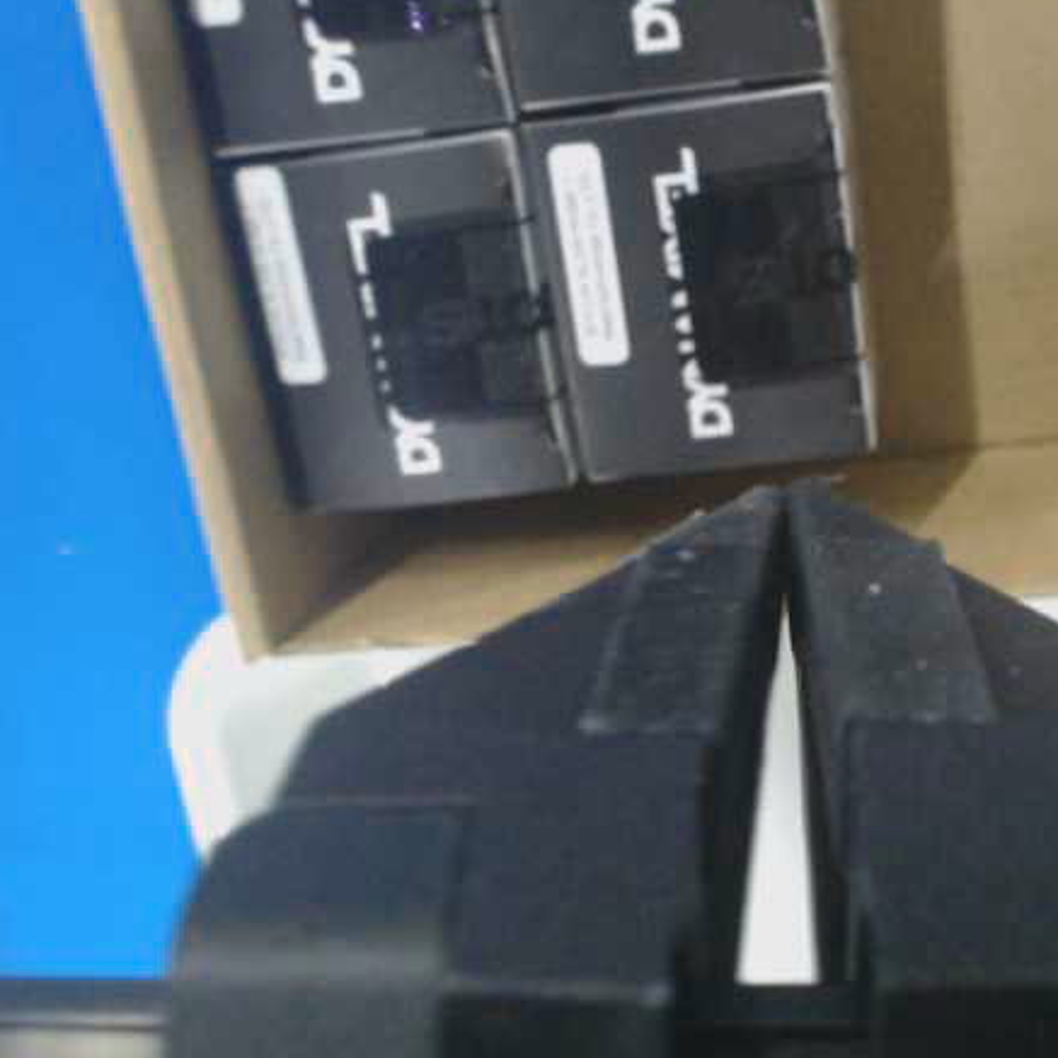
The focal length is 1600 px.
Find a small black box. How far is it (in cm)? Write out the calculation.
Position in the image: (405, 320)
Edge pixels: (374, 152), (436, 502)
Apparent span = sqrt((436 - 374)**2 + (502 - 152)**2) = 355 px
Physical span ~ 5.7 cm
Depth = focal length * physical span / apparent span = 1600 * 5.7 / 355 = 25.7 cm
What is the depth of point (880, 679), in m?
0.10
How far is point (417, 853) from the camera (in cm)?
8.2
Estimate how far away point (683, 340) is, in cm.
25.7
